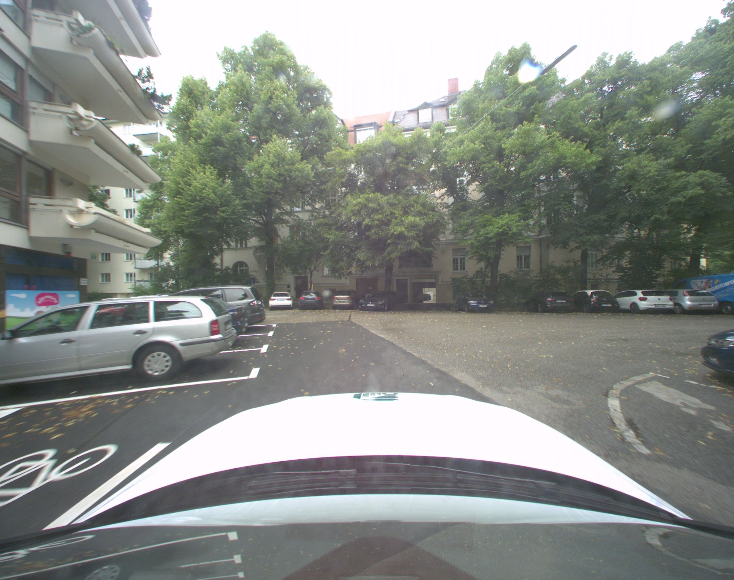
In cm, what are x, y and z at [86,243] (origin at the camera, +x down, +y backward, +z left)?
(-145, -893, 928)

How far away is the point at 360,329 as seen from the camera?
1017 cm

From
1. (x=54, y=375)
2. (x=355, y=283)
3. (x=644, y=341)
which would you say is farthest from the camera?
(x=355, y=283)

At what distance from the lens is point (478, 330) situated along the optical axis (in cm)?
947

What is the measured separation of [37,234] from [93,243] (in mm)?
1172

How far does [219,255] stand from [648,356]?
3436cm

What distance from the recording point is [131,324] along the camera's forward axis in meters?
4.80

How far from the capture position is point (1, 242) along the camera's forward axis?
23.5ft

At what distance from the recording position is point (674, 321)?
38.4 ft

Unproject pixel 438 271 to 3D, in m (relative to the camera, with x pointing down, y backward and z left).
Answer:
(-1.78, -28.64, -6.96)

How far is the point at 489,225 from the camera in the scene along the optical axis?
1707 cm

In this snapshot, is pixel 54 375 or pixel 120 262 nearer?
pixel 54 375

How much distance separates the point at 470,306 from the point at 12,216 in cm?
1951

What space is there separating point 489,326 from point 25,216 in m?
15.1

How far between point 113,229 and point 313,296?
1244 cm

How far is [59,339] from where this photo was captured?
4432 millimetres

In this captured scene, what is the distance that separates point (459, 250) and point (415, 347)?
23.5 m

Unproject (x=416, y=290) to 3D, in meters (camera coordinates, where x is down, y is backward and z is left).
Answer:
(0.25, -37.90, -6.14)

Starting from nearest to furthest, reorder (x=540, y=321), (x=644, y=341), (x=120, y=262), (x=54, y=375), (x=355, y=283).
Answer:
1. (x=54, y=375)
2. (x=644, y=341)
3. (x=540, y=321)
4. (x=355, y=283)
5. (x=120, y=262)

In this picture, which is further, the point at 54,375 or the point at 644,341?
the point at 644,341

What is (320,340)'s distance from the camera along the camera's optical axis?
26.5ft

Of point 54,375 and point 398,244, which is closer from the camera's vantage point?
point 54,375

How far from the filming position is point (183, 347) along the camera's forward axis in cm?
489
